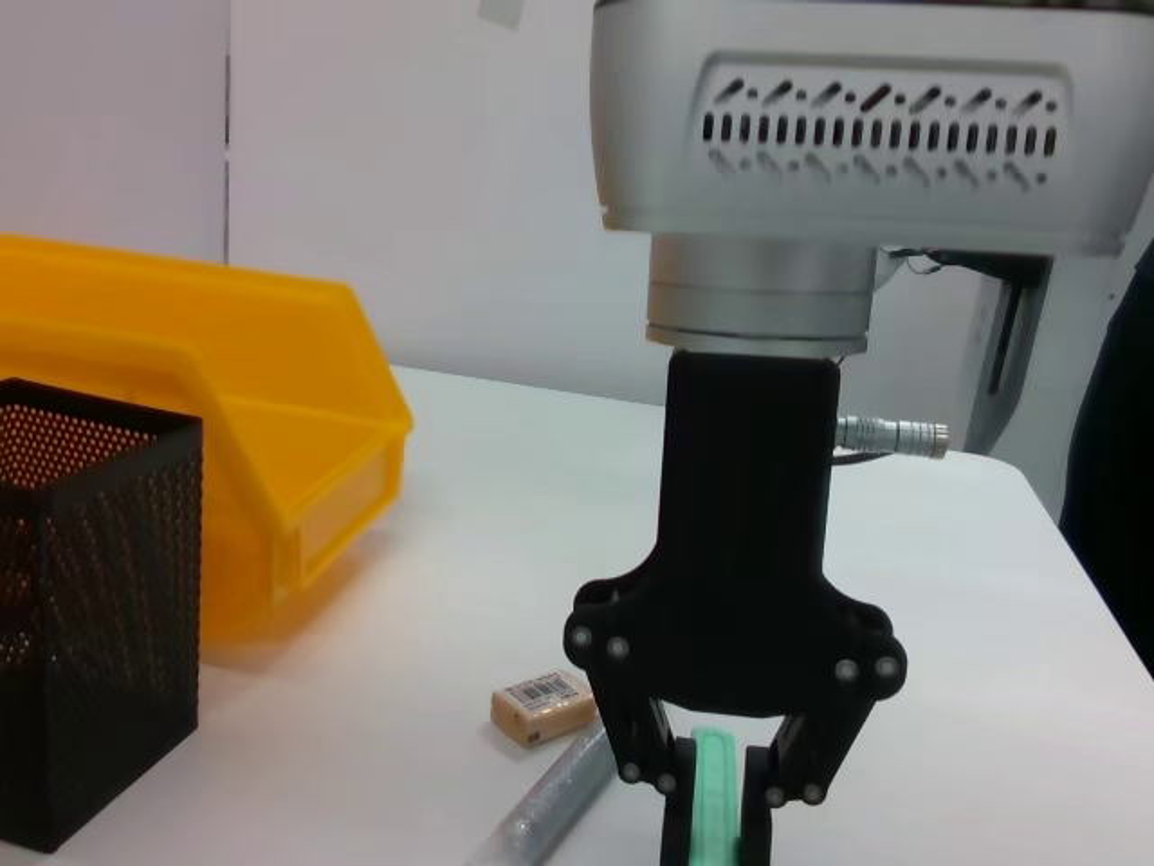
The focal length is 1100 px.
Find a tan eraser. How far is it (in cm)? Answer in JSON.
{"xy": [543, 704], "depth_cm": 38.1}
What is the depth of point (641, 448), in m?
0.705
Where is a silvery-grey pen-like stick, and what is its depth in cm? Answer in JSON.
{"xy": [550, 814], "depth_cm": 32.8}
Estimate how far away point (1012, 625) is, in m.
0.514
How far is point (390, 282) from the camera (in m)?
0.842
